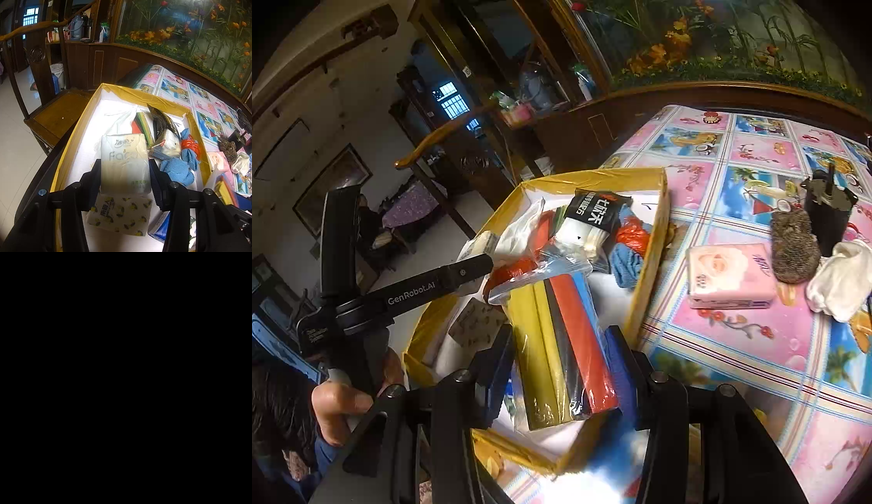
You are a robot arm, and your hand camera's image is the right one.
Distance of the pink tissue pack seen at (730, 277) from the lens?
Its depth is about 14.9 centimetres.
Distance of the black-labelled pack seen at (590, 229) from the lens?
Its depth is about 23.5 centimetres.
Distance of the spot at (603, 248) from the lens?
Its depth is about 24.9 centimetres.
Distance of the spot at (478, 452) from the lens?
Its depth is about 16.1 centimetres.
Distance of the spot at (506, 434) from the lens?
Its depth is about 15.3 centimetres.
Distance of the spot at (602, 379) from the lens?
Its depth is about 10.1 centimetres.
